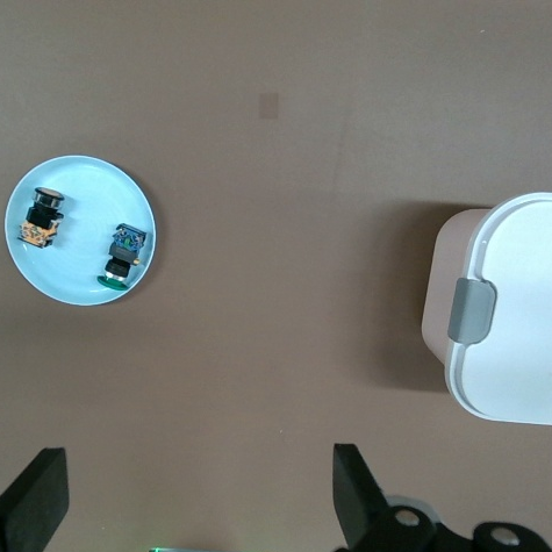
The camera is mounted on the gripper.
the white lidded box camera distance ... 44.2 cm.
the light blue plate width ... 18.6 cm.
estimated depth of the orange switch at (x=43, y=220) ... 54.0 cm.
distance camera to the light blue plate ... 55.2 cm.
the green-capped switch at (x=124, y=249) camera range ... 54.7 cm.
